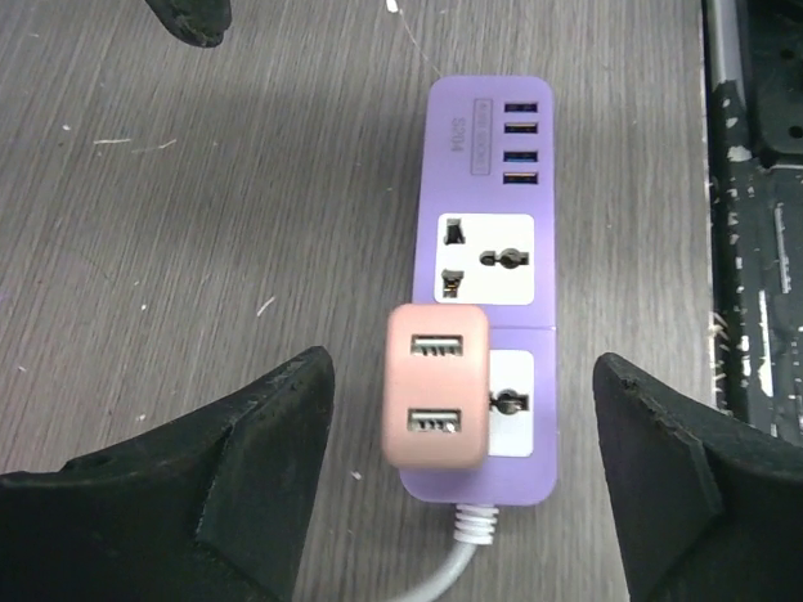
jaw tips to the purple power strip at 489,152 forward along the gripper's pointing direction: 9.1cm
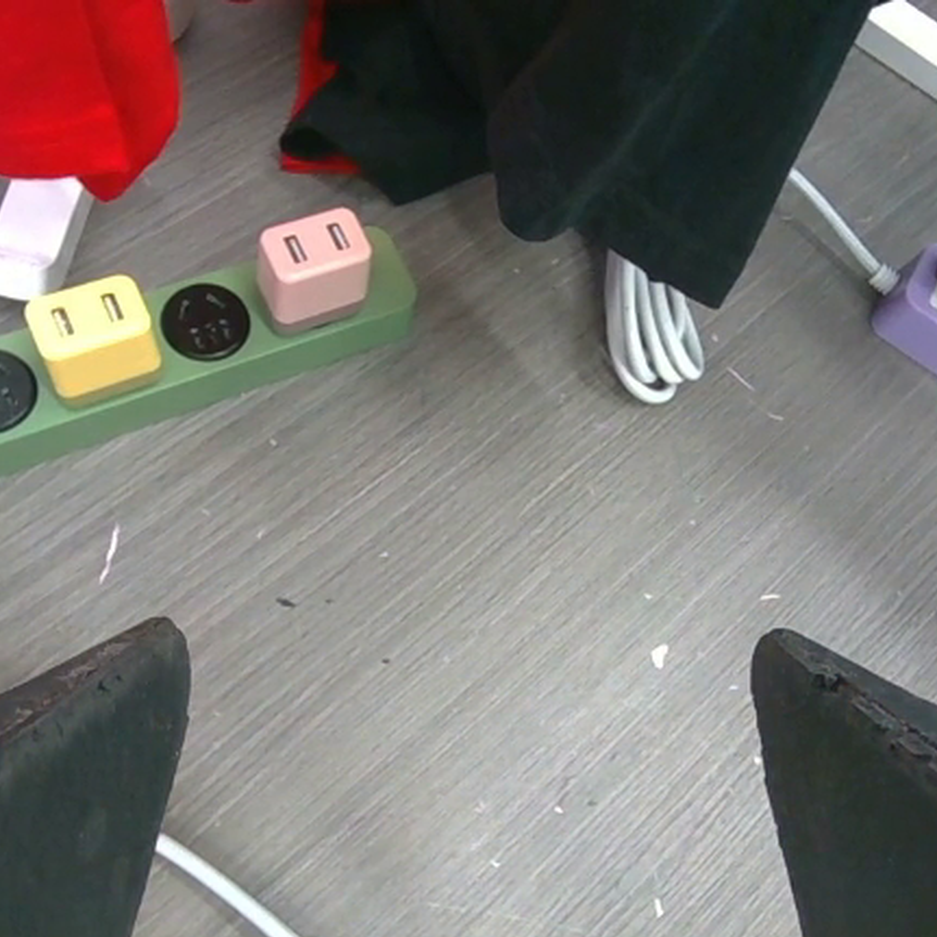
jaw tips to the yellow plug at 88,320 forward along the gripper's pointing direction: 18.8cm
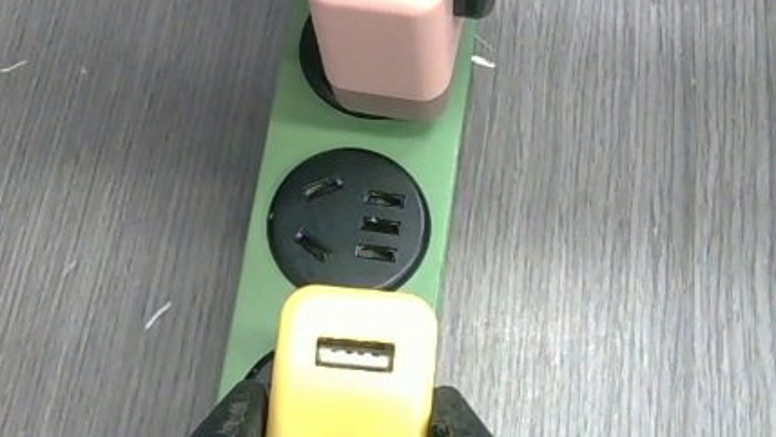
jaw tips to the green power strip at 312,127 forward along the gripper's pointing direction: 6.8cm
